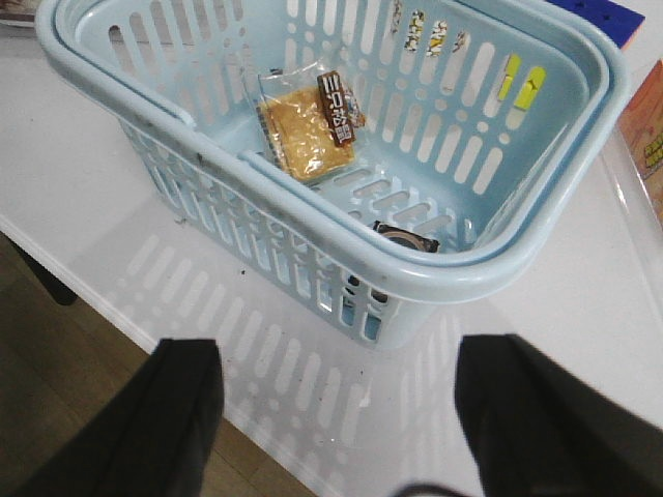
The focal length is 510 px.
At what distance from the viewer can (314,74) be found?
0.47 m

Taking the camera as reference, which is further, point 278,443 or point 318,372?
point 318,372

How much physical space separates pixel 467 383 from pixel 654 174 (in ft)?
1.55

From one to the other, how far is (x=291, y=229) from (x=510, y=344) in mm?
151

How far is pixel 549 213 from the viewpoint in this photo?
0.790 feet

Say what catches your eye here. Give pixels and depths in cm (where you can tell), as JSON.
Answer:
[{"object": "basket", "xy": [435, 270], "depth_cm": 21.9}, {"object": "tissue", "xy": [407, 239]}, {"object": "bread", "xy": [307, 130], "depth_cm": 42.9}]

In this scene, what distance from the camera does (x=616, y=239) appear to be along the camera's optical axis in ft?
1.52

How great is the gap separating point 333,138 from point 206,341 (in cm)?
35.2

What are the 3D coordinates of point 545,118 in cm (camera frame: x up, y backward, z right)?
(8.1, -35.3, 14.9)

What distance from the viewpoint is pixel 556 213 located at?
0.798 feet

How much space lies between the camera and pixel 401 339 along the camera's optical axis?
1.188ft

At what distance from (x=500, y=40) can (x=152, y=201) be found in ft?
1.02

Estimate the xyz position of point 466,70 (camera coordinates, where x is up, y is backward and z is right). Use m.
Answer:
(0.121, -0.374, 0.101)

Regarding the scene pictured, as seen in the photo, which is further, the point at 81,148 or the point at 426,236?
the point at 81,148

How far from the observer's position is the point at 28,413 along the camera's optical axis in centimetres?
115.1

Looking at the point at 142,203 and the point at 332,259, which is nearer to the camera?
the point at 332,259

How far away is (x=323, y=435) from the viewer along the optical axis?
1.182 ft

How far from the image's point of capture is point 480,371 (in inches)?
3.78
